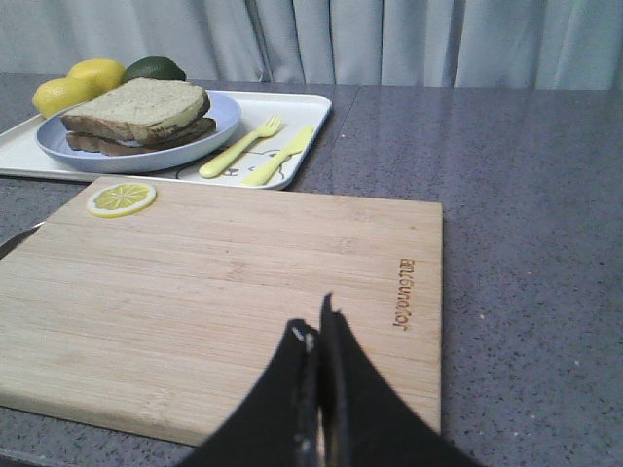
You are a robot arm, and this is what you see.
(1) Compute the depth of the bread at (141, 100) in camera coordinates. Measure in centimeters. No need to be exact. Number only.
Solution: 51
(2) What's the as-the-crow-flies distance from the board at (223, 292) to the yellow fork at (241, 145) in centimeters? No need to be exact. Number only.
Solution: 25
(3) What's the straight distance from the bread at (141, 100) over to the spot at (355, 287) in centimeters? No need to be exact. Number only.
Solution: 33
